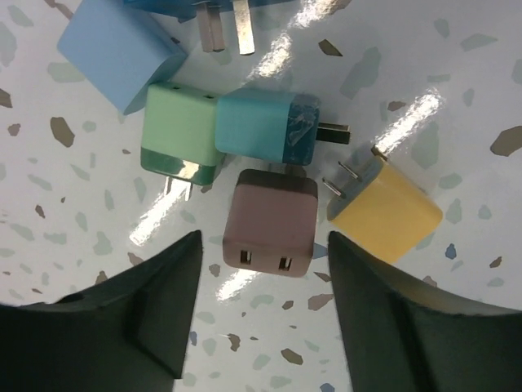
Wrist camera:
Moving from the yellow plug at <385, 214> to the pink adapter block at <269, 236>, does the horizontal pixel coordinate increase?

no

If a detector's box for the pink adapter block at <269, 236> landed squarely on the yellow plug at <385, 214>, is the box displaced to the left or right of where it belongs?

right

